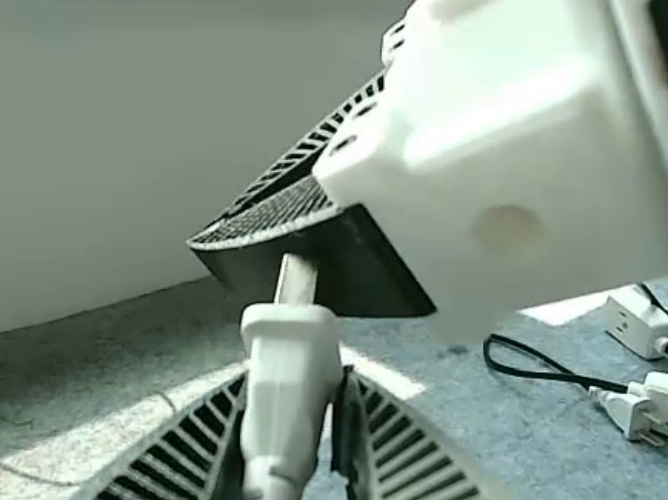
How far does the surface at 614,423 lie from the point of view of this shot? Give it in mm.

436 millimetres

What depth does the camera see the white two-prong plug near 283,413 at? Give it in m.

0.11 metres

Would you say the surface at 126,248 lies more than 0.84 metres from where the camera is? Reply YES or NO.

NO

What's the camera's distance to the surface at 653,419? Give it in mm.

423 millimetres

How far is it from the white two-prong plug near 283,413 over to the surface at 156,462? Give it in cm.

2 centimetres

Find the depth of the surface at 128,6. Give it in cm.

48 centimetres

